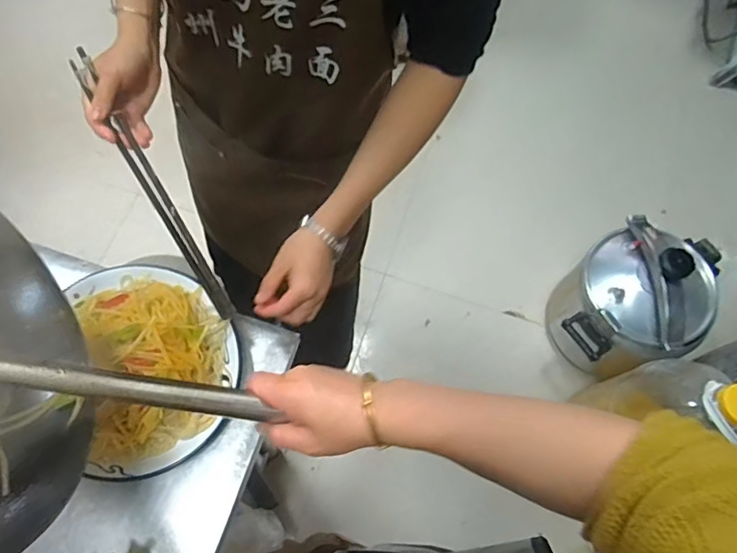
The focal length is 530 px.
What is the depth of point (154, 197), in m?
0.582
